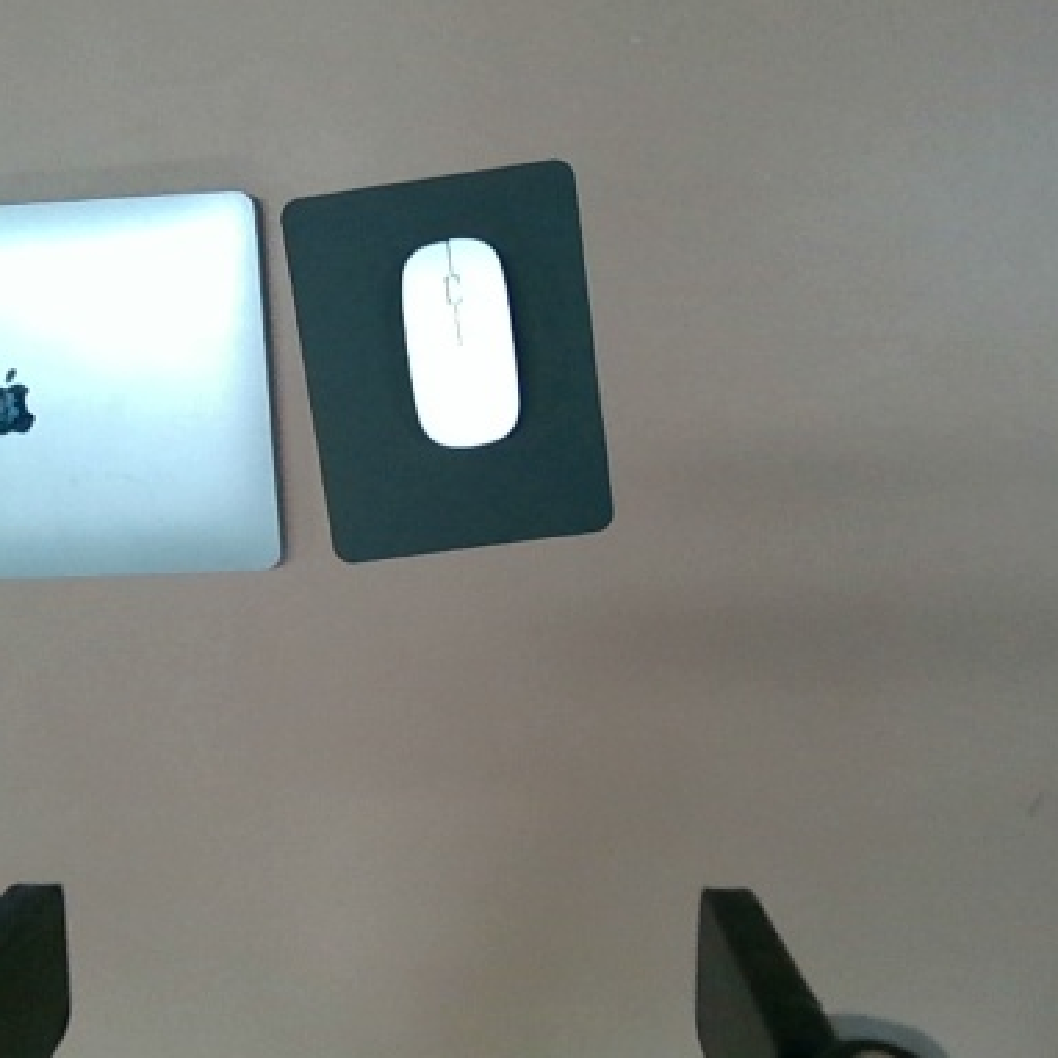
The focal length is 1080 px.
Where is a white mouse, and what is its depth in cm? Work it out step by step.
Location: (455, 289)
Endpoints: (447, 242), (472, 446)
Size in pixels = sqrt((472 - 447)^2 + (446 - 242)^2) = 206 px
Physical size ≈ 11.2 cm
Depth = focal length * physical size / size in pixels = 1080 * 11.2 / 206 = 58.7 cm
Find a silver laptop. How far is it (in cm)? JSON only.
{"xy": [18, 389], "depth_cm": 61.0}
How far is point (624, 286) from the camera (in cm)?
59.9
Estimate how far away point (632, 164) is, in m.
0.586
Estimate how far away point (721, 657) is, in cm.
63.8
